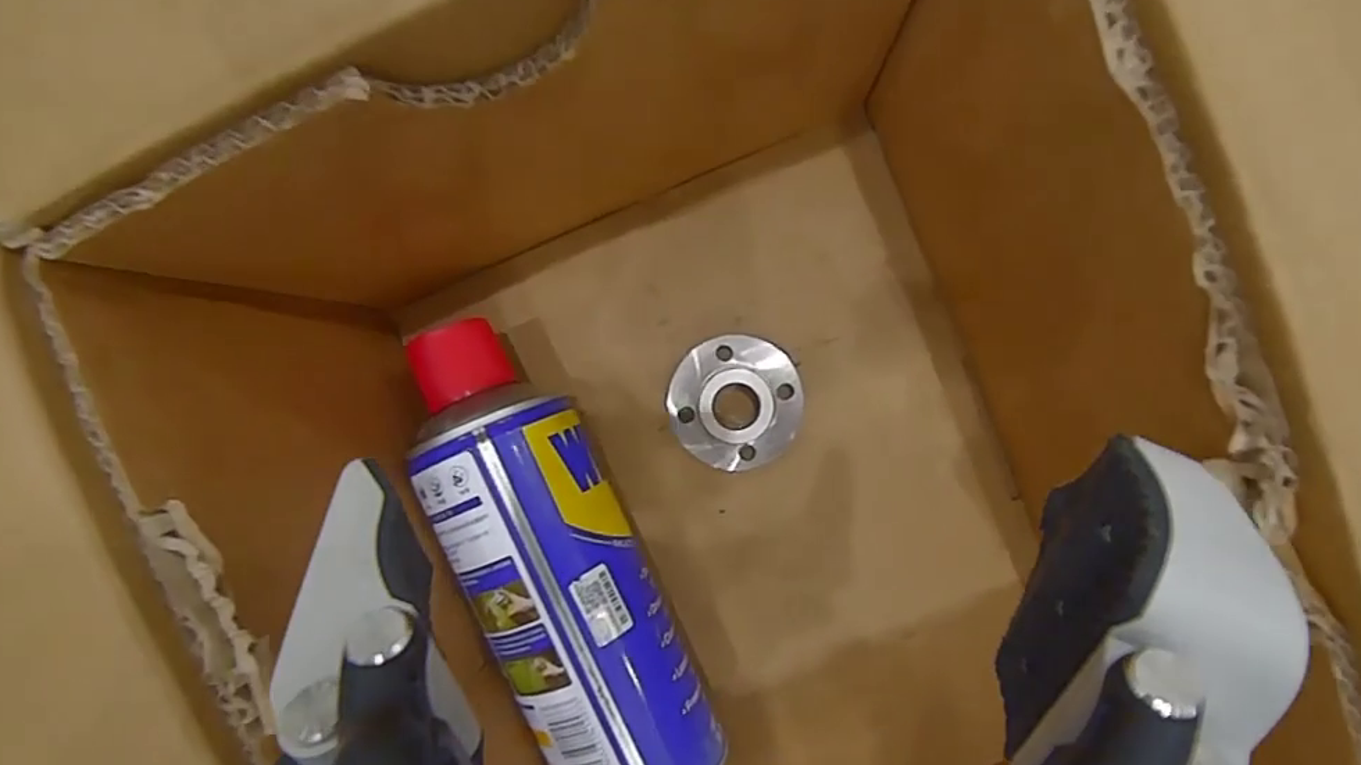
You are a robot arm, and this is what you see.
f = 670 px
**If you packed items into a bag while scanning the picture left to right, would the red cap near (458, 357) go in after the round metal flange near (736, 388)?**
No

**Which word should go in the gap of 'in real life, the round metal flange is ___ than the red cap near (458, 357)', bigger or smaller?**
Bigger

**If a robot misplaced the red cap near (458, 357) onto the round metal flange's location, which direction in the image fixes it, left or right?**
Left

**Which one is the better candidate to cover up the other by being placed over it, the red cap near (458, 357) or the round metal flange?**
The round metal flange

